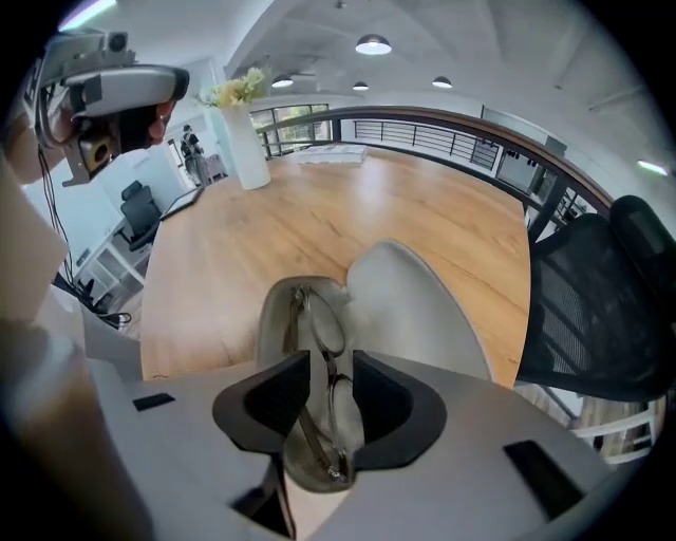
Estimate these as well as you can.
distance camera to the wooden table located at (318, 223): 28.5 centimeters.
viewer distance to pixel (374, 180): 40.8 centimeters.
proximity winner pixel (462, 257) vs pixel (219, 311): Pixel (219, 311).
